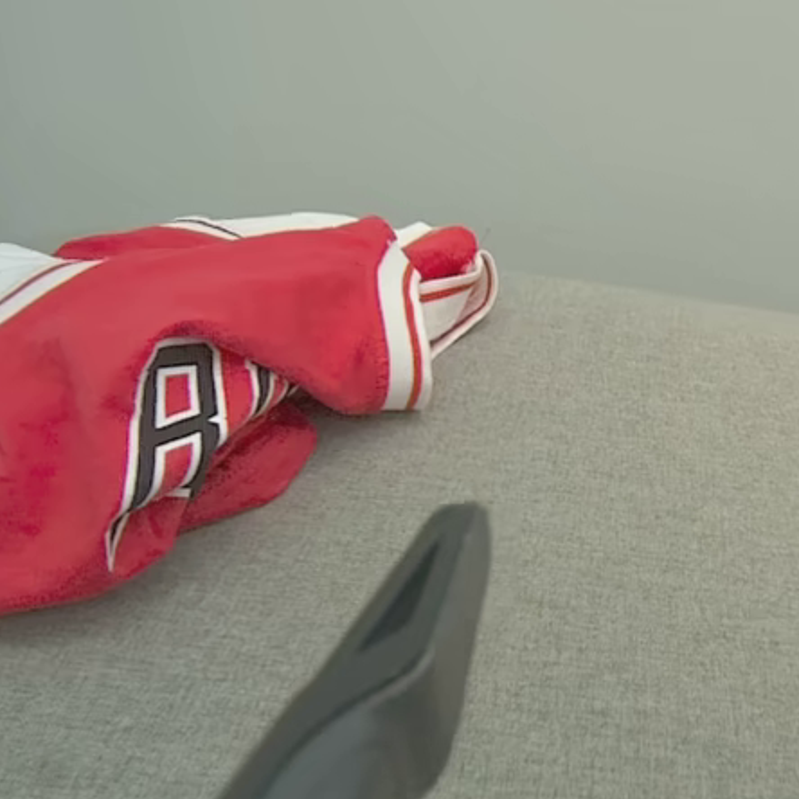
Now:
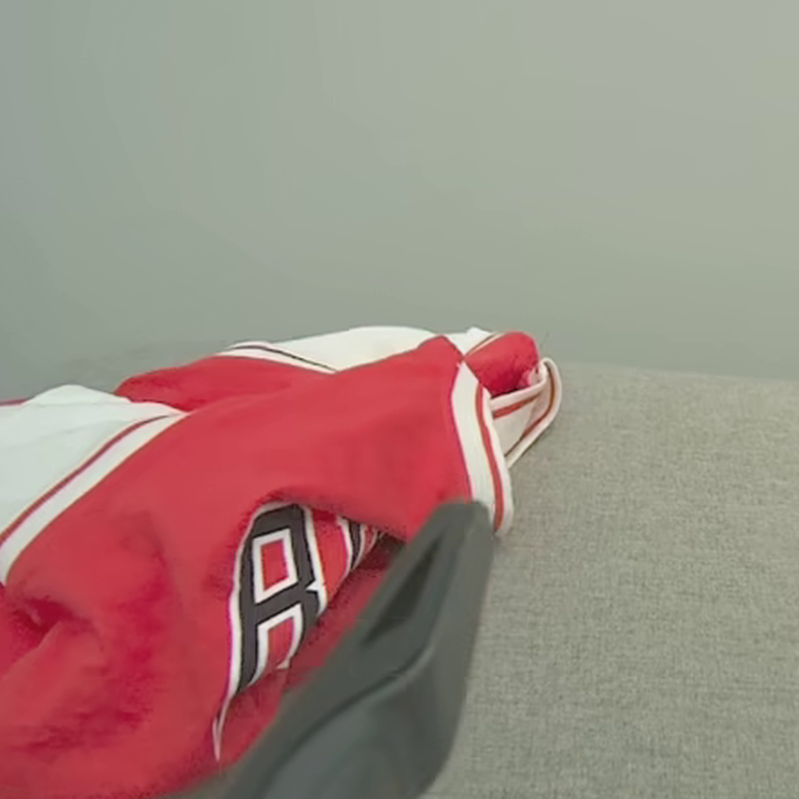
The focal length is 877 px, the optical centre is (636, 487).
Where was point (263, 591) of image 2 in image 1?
[164, 418]
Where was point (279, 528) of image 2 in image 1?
[185, 363]
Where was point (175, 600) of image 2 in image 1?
[77, 420]
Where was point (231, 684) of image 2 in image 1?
[125, 499]
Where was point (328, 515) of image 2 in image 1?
[236, 357]
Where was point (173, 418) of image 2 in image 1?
[94, 263]
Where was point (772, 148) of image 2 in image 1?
[746, 85]
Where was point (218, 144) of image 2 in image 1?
[189, 47]
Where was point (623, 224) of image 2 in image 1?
[594, 153]
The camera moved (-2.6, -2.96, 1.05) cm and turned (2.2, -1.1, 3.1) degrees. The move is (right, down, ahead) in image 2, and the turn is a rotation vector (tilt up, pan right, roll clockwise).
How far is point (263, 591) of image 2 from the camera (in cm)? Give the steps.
In image 1: (164, 418)
Lens distortion: small
Without the rotation = (164, 418) rotated by (-2.2, 1.1, -3.1) degrees = (184, 477)
Shift in y = 477 - 591 = -114 px
Pixels from centre = 477 - 487 = -10 px
Depth = (focal length · move down - pixels from centre · move ahead) / shift = (877 · (-2.96) - (-10) · 1.05) / (-114) = (-2595.92 - (-10.5)) / (-114) = -2585.42 / (-114) = 22.7 cm
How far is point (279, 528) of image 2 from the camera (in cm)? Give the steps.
In image 1: (185, 363)
Lens distortion: small
Without the rotation = (185, 363) rotated by (-2.2, 1.1, -3.1) degrees = (203, 422)
Shift in y = 422 - 528 = -106 px
Pixels from centre = 422 - 487 = -65 px
Depth = (focal length · move down - pixels from centre · move ahead) / shift = (877 · (-2.96) - (-65) · 1.05) / (-106) = (-2595.92 - (-68.25)) / (-106) = -2527.67 / (-106) = 23.8 cm
